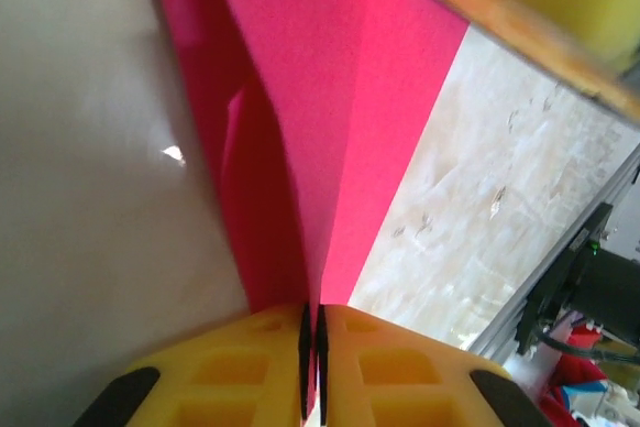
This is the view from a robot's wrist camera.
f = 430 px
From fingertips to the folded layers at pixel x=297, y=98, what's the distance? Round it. 5 cm.
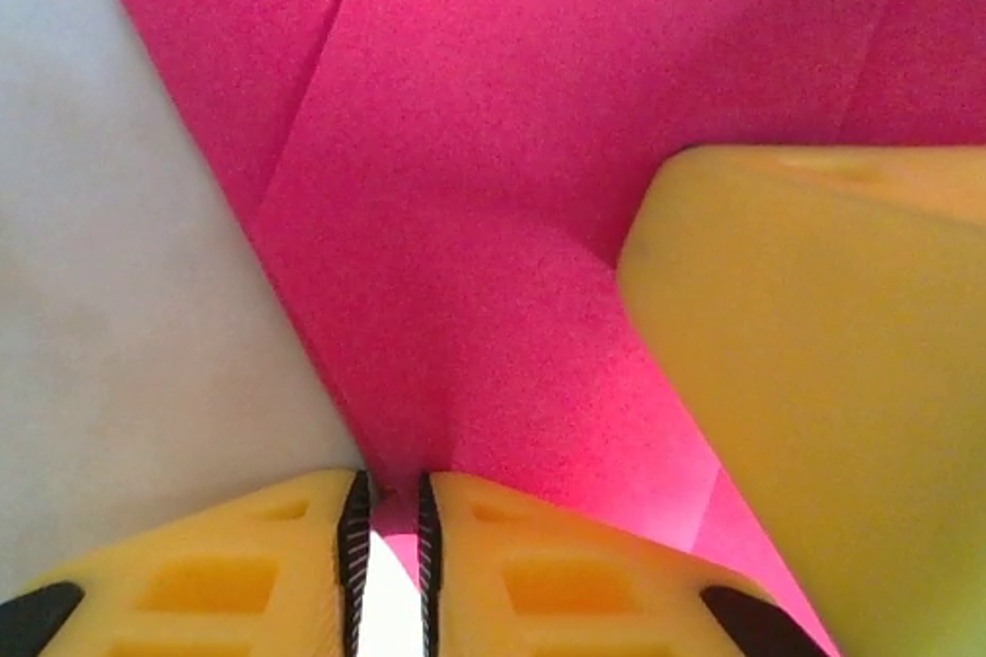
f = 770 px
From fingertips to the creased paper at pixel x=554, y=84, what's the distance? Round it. 5 cm.
